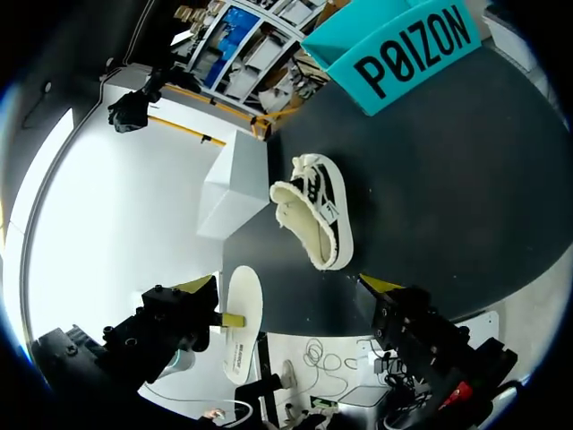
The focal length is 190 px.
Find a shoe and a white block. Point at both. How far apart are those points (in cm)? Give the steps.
Shoe: pixel (303, 219), depth ≈ 36.0 cm
White block: pixel (235, 185), depth ≈ 53.5 cm
Offset in the image plane ≈ 20.1 cm
Depth offset = 53.5 - 36.0 = 17.5 cm
Total distance = sqrt(offset in the image plane^2 + depth offset^2) = sqrt(20.1^2 + 17.5^2) = 26.7 cm
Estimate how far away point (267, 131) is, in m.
2.261
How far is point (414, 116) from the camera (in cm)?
26.3
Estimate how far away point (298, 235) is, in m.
0.351
